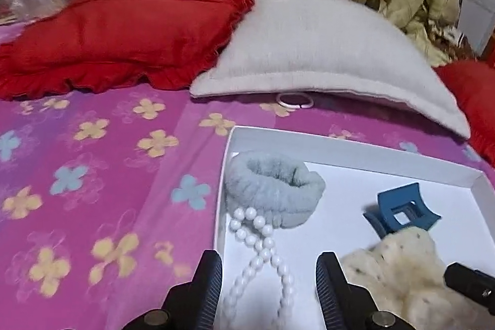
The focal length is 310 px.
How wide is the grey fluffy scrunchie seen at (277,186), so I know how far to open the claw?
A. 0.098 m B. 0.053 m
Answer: B
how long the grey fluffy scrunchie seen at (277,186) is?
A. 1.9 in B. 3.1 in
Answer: B
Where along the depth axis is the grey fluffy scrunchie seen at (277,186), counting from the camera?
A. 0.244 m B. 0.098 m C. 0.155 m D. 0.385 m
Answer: A
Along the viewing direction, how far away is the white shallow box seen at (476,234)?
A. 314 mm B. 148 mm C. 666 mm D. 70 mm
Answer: A
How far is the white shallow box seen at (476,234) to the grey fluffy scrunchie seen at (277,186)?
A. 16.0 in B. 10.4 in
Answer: B
